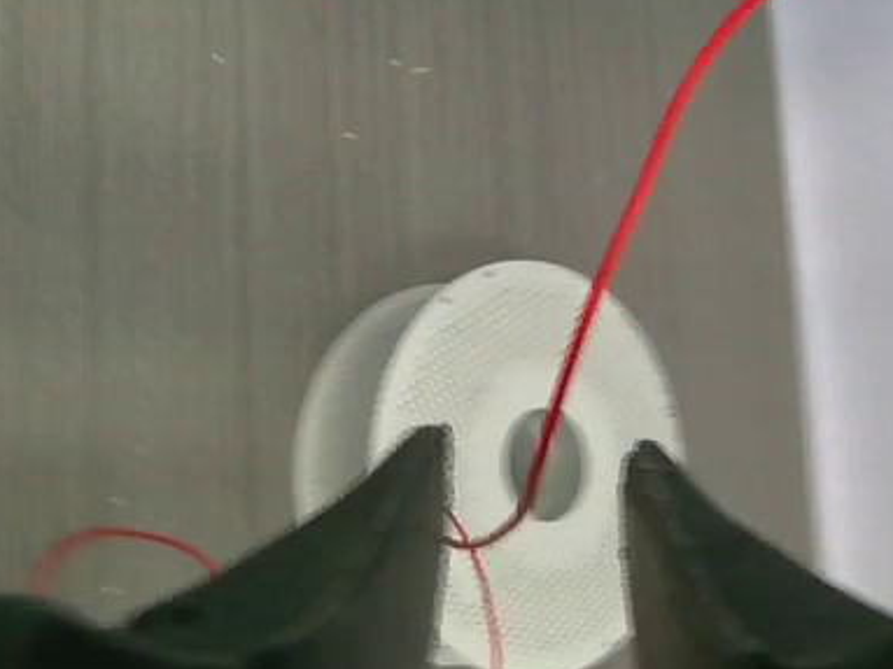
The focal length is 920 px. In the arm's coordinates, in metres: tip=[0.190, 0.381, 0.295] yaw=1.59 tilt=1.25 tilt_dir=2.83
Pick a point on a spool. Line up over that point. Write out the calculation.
Spool: at (460, 355)
Where the gripper would land: (36, 515)
Offset right in the picture ≈ 0.145 m
Offset up in the picture ≈ 0.074 m
Picture right, in the arm's axes = (cos(yaw), sin(yaw)) = (cos(1.59), sin(1.59)) = (-0.019, 1.000)
Picture up, in the arm's axes = (-sin(yaw), cos(yaw)) = (-1.000, -0.019)
Move = offset right × picture right + offset up × picture up = 0.145 × (-0.019, 1.000) + 0.074 × (-1.000, -0.019) = (-0.077, 0.144) m
Target = tip + move = (0.190, 0.381) + (-0.077, 0.144) = (0.113, 0.525) m
Distance to move = √((-0.077)² + 0.144²) = 0.163 m
Lined up to begin with (within 0.02 m)? 0.163 ≥ 0.02, so no
